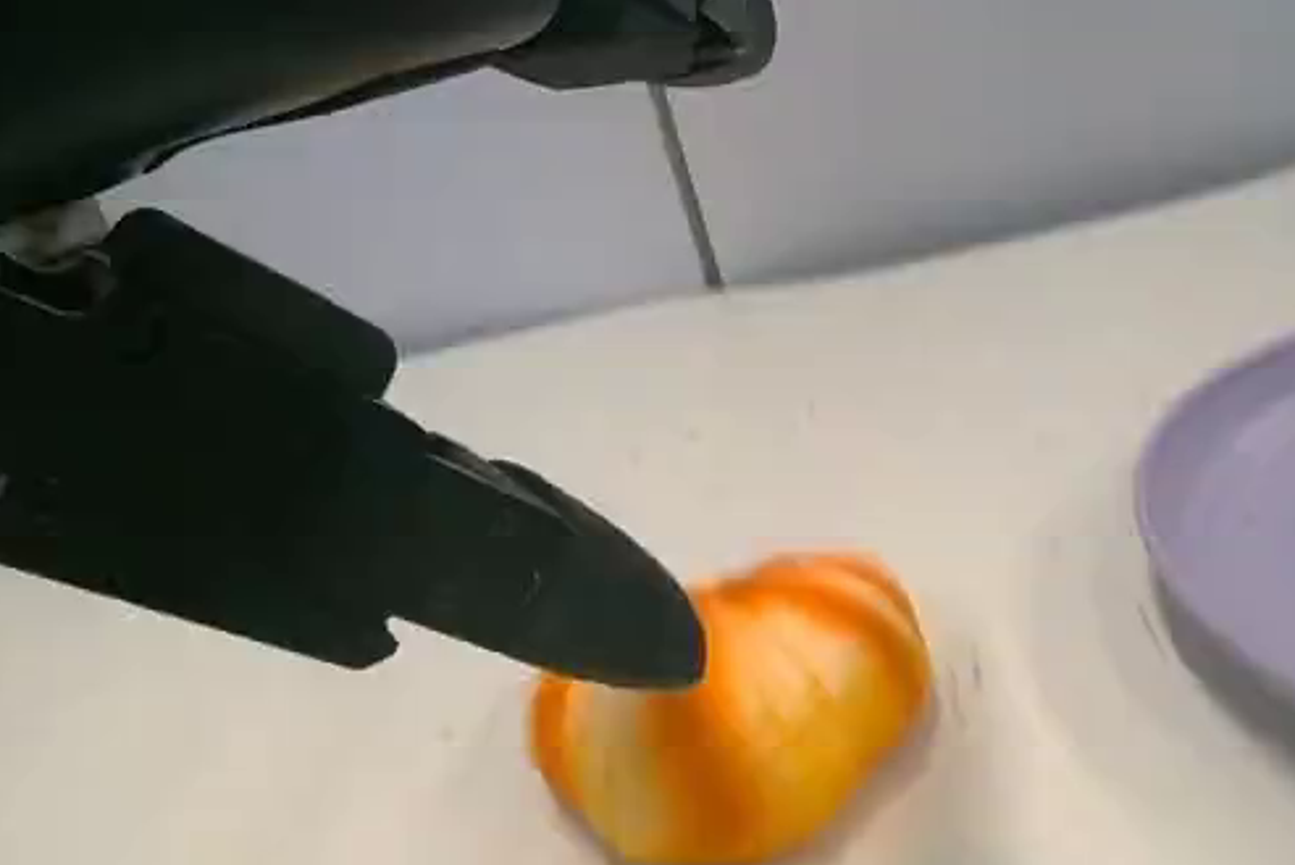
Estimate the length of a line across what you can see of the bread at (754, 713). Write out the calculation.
True size ~ 9.9 cm
Endpoints: (578, 817), (918, 618)
Size in the image = sqrt((918 - 578)**2 + (817 - 618)**2) = 394 px
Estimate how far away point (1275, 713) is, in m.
0.243
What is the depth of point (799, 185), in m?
0.586
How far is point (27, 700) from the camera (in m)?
0.427
